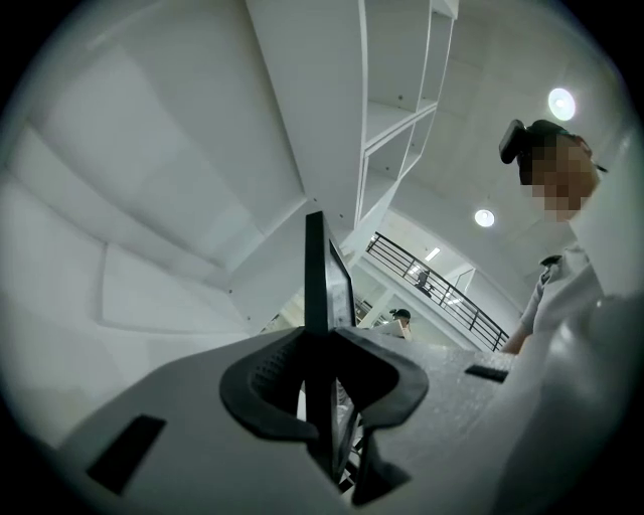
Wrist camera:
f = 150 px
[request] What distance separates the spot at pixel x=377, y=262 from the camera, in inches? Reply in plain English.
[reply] The spot at pixel x=377, y=262 has a depth from the camera of 166.5 inches.
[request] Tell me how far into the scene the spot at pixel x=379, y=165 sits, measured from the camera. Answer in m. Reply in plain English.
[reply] Relative to the camera, the spot at pixel x=379, y=165 sits at a depth of 0.579 metres.
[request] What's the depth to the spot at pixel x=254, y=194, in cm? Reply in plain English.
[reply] The spot at pixel x=254, y=194 has a depth from the camera of 43.6 centimetres.
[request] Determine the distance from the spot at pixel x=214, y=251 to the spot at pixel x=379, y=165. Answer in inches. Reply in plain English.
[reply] The spot at pixel x=214, y=251 and the spot at pixel x=379, y=165 are 28.7 inches apart.
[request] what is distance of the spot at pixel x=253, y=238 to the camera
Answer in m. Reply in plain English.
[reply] Along the camera's viewing axis, the spot at pixel x=253, y=238 is 0.540 metres out.
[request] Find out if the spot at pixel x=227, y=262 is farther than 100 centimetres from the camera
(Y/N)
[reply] N
